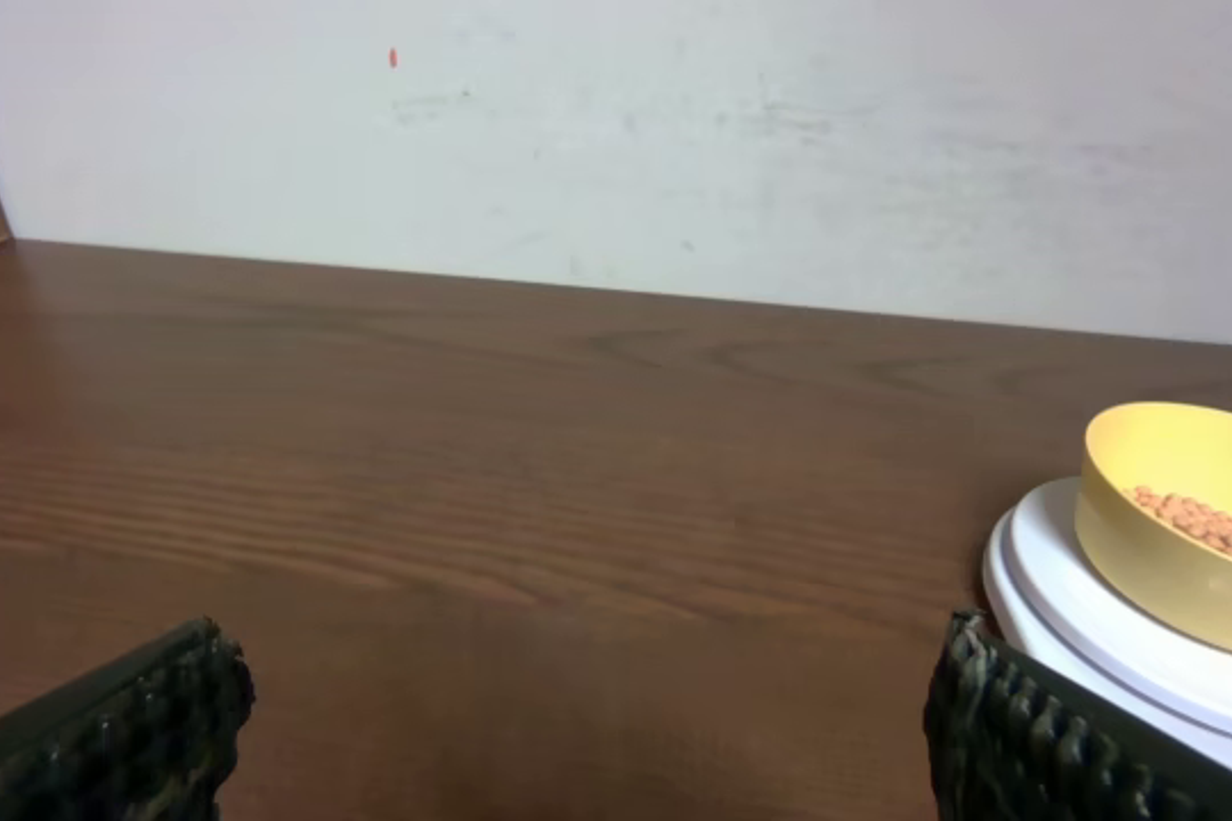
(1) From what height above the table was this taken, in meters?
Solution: Approximately 0.241 meters.
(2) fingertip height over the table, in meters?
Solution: Approximately 0.162 meters.
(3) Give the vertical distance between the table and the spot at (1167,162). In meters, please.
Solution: Approximately 0.138 meters.
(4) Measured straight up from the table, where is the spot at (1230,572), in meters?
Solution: Approximately 0.078 meters.
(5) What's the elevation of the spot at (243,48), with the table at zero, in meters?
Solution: Approximately 0.162 meters.
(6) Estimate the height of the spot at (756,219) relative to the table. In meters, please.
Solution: Approximately 0.069 meters.
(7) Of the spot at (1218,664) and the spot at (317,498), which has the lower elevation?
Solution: The spot at (317,498).
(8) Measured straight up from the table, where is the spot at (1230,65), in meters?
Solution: Approximately 0.203 meters.
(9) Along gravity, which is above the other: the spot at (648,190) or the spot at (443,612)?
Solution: The spot at (648,190).
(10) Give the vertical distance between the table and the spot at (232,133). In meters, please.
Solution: Approximately 0.100 meters.
